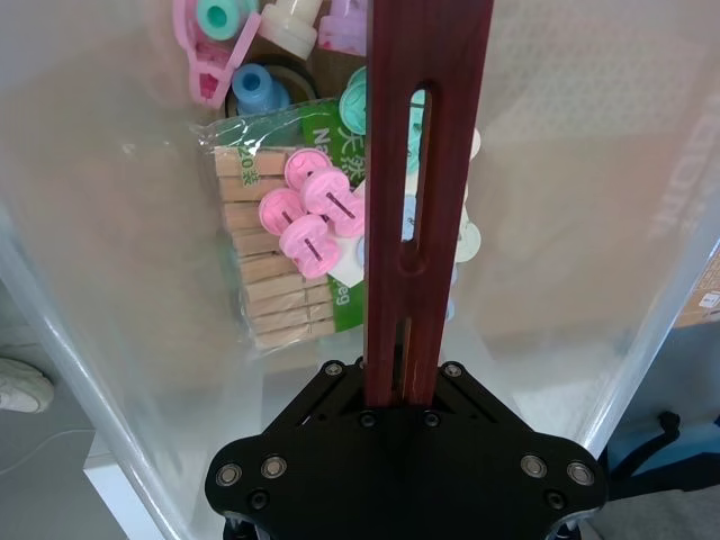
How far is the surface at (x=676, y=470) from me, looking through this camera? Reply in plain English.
About 1032 millimeters.
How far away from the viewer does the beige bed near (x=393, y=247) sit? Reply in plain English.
This image doesn't seem to have a beige bed in it.
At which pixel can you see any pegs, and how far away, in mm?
(x=271, y=282), 263 millimeters
